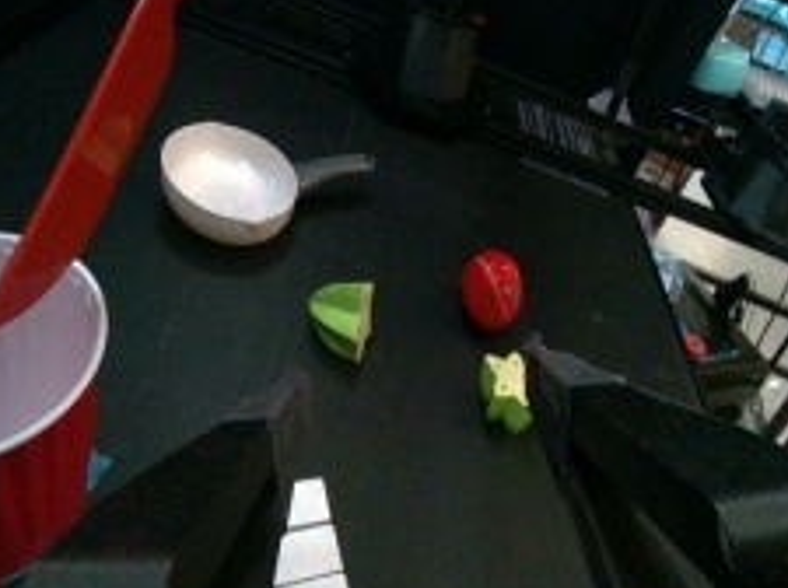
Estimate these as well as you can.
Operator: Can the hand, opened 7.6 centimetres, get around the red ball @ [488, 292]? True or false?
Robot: true
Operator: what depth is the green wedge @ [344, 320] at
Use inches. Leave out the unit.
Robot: 16.9
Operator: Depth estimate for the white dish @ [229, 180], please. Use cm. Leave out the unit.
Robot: 53.8
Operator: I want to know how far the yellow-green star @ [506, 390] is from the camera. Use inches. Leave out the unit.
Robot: 17.1
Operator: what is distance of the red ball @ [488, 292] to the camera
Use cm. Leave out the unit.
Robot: 49.1
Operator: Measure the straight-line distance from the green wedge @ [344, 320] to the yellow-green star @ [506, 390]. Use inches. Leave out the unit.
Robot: 5.3
